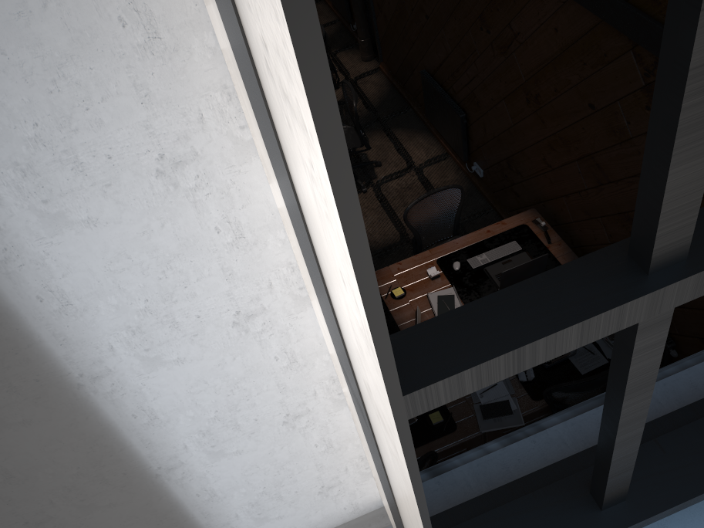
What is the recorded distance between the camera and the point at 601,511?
1.53 metres

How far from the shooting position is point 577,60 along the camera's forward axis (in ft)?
15.1

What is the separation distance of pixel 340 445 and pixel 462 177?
6171 mm

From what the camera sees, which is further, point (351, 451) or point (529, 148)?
point (529, 148)

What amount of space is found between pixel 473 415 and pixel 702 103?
4.15 m

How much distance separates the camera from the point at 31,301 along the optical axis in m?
1.05

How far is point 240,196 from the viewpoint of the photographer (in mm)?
1057

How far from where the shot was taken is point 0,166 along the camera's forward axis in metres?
0.89

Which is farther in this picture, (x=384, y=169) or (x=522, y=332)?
(x=384, y=169)

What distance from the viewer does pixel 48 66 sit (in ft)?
2.73

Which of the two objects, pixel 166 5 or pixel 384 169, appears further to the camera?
pixel 384 169

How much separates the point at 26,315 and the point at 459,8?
5785mm

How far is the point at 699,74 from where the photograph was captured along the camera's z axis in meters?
0.74

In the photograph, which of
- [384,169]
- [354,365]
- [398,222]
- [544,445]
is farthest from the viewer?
[384,169]

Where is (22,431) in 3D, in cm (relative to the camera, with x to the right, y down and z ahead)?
(-60, 30, 123)

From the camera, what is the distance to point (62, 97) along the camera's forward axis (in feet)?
2.83

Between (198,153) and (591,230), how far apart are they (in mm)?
4824

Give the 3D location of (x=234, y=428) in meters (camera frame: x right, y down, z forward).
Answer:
(-0.25, 0.35, 1.44)

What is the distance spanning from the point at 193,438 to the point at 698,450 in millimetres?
1138

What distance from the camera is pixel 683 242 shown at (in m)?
0.93

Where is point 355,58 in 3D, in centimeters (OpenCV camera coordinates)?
(4, -287, 962)

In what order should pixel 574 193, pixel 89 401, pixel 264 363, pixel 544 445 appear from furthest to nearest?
1. pixel 574 193
2. pixel 544 445
3. pixel 264 363
4. pixel 89 401

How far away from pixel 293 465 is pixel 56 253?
0.84m
